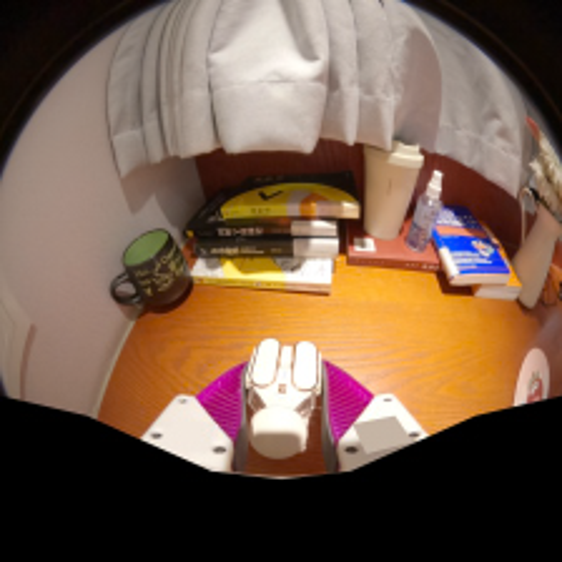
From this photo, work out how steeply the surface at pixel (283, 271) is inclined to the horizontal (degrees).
8°
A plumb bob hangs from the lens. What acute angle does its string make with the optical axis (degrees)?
43°
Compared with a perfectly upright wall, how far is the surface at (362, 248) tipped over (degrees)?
87°
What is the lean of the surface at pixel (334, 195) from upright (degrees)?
87°
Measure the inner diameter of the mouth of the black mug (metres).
0.073 m
